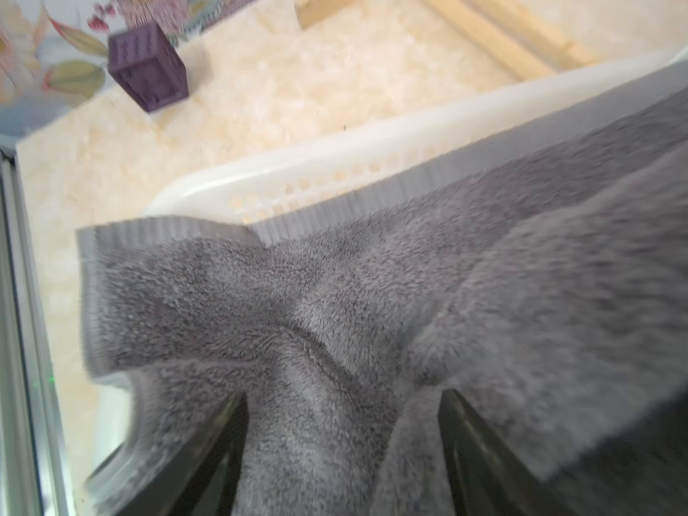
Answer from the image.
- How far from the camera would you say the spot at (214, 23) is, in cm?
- About 42.1 centimeters
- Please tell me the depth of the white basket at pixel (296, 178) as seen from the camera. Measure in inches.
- About 6.2 inches
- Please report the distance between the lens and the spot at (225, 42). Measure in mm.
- About 351 millimeters
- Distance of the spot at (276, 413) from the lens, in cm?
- About 13.9 centimeters
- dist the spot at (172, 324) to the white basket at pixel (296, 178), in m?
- About 0.091 meters
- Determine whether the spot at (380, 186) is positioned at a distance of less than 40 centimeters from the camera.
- Yep
